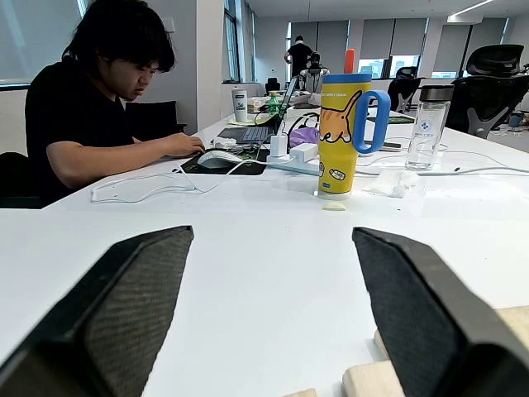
[request] Before I go further, how long is the yellow cup? No need to be exact.
[reply] I'd say 0.19 metres.
[request] Is the breadth of the yellow cup smaller than 0.04 metres?
[reply] no
[request] How far off is the yellow cup from whoever took this picture? No need to be exact.
[reply] Around 0.42 metres.
